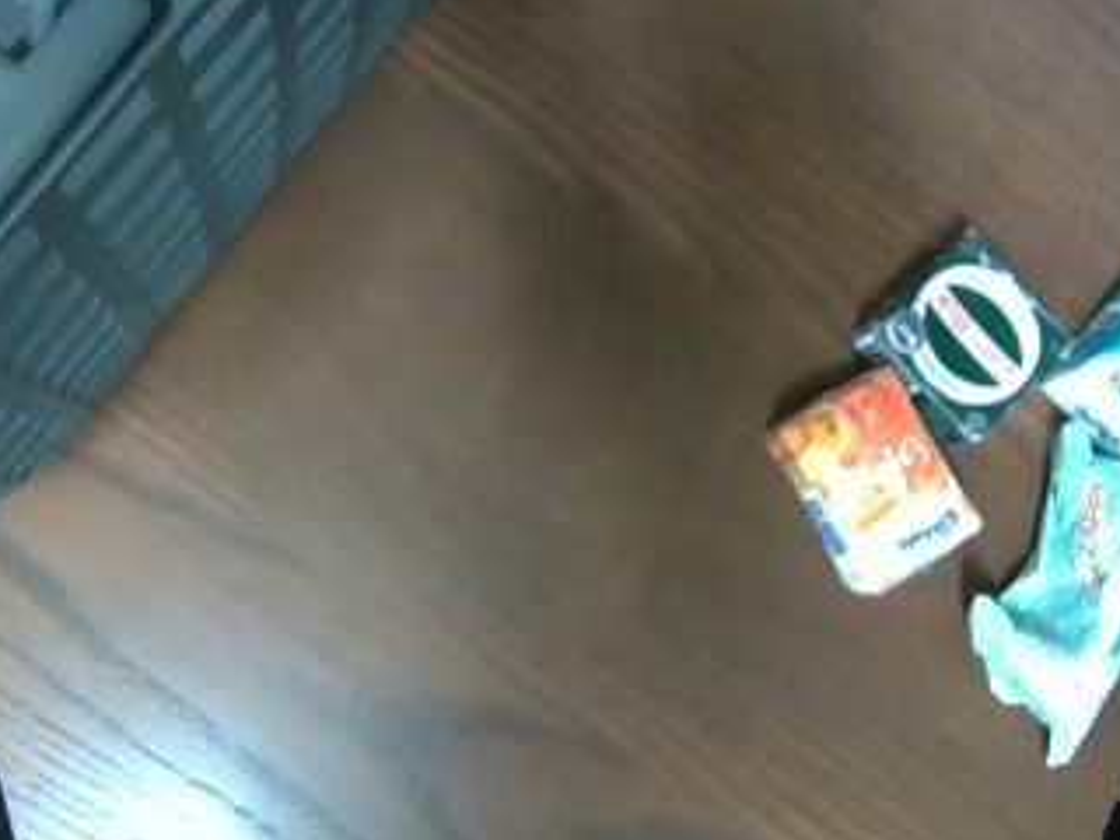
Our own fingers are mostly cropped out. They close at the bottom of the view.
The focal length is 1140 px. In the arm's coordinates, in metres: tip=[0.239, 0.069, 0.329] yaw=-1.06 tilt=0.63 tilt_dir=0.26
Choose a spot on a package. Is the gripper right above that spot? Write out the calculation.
Package: at (859, 453)
Spot straight below the gripper: (391, 645)
Offset right in the image ≈ 0.173 m
Offset up in the image ≈ 0.073 m
Image right, in the arm's axes = (cos(yaw), sin(yaw)) = (cos(-1.06), sin(-1.06)) = (0.489, -0.872)
Image up, in the arm's axes = (-sin(yaw), cos(yaw)) = (0.872, 0.489)
Move = offset right · image right + offset up · image up = 0.173 · (0.489, -0.872) + 0.073 · (0.872, 0.489) = (0.148, -0.115) m
Target = tip + move = (0.239, 0.069) + (0.148, -0.115) = (0.387, -0.046) m
Length of the move = √(0.148² + (-0.115)²) = 0.187 m
Lined up (within 0.02 m)? 0.187 ≥ 0.02, so no
